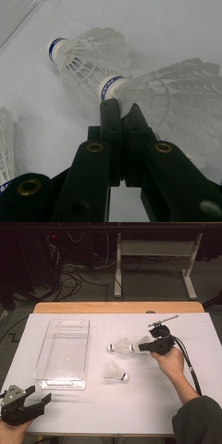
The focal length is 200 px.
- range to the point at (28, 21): 23.7 centimeters
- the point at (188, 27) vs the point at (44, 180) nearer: the point at (44, 180)
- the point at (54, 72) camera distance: 20.1 centimeters
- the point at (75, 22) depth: 21.7 centimeters
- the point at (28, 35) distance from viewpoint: 22.9 centimeters
